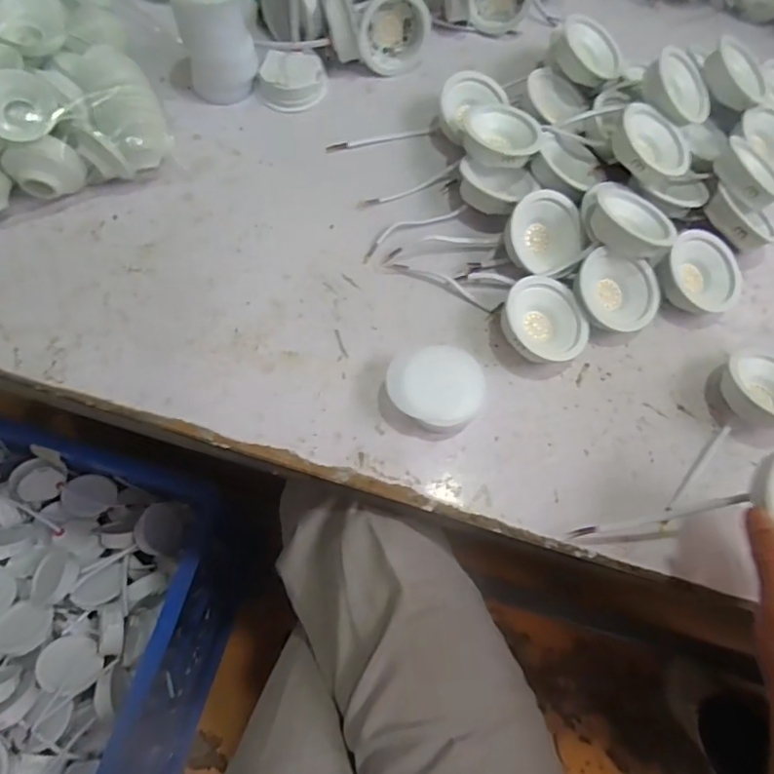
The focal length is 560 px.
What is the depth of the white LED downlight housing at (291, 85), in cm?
55.2
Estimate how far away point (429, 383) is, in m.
0.417
